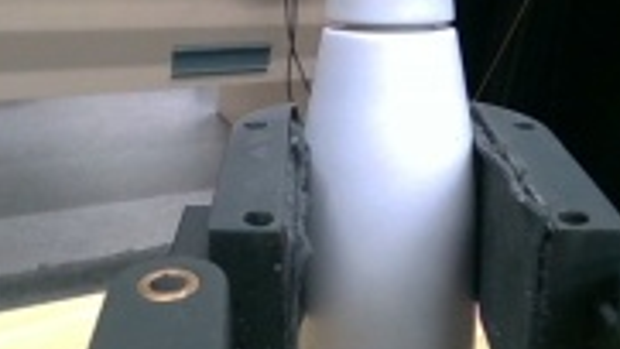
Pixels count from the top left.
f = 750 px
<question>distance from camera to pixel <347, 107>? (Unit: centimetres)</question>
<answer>9.7 centimetres</answer>
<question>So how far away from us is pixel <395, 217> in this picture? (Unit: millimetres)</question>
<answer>96 millimetres</answer>
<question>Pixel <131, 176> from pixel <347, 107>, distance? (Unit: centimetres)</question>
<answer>171.3 centimetres</answer>
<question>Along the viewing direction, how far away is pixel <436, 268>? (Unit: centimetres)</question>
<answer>9.8 centimetres</answer>
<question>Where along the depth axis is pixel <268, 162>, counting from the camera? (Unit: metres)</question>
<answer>0.092 metres</answer>
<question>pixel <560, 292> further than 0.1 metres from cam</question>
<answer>no</answer>
